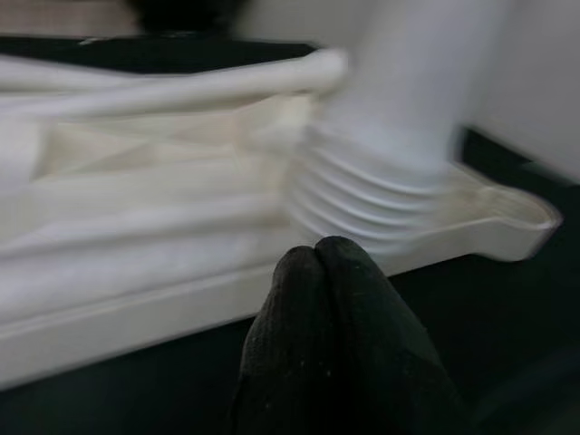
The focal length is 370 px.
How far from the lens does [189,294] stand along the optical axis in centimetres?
16.2

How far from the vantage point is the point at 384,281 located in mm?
75

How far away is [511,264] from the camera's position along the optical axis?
0.257 meters

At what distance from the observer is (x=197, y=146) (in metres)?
0.296

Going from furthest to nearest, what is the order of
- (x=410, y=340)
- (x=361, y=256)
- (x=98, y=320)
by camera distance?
1. (x=98, y=320)
2. (x=361, y=256)
3. (x=410, y=340)

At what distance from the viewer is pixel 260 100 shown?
15.91 inches

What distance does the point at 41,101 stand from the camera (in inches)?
11.98

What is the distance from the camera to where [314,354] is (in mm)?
60

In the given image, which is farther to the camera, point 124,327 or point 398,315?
point 124,327

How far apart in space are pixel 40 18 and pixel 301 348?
1115mm

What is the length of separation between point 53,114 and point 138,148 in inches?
3.13

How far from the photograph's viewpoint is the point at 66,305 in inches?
6.41

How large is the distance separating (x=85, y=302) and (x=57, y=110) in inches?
8.23

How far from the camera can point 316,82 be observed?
425mm

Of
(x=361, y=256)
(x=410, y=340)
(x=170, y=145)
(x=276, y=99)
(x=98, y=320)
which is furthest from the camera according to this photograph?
(x=276, y=99)

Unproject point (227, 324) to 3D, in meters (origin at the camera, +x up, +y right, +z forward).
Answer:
(-0.053, -0.032, 0.181)

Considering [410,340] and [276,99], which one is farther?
[276,99]

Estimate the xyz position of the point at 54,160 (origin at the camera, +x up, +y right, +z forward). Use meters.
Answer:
(0.038, -0.158, 0.243)

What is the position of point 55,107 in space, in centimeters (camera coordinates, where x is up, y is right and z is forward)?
(9.1, -19.5, 30.2)

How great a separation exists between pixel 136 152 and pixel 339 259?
0.241 m

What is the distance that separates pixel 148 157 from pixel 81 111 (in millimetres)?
89

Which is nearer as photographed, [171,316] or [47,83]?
[171,316]
